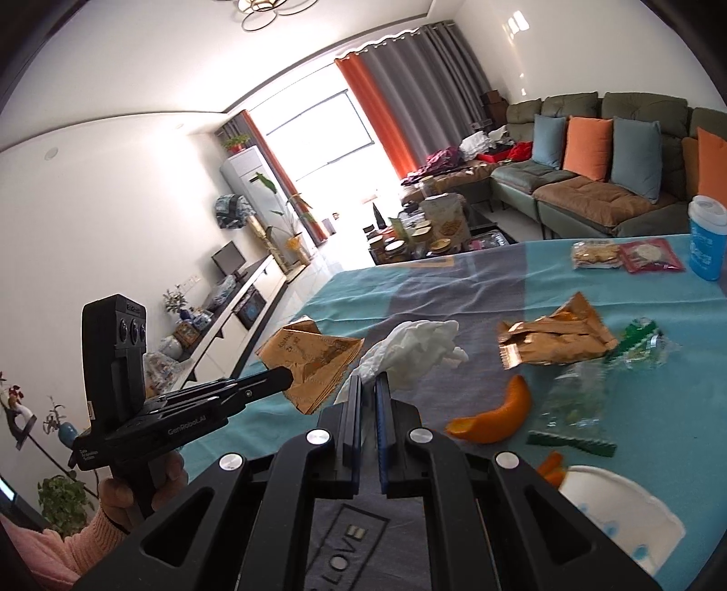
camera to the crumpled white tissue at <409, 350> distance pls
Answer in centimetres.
About 12.5 centimeters.
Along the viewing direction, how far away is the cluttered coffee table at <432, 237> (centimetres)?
101.0 centimeters or so.
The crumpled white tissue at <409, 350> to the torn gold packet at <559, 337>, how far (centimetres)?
It's about 13.0 centimeters.
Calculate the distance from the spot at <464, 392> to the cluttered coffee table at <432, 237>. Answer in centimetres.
My estimate is 89.8 centimeters.
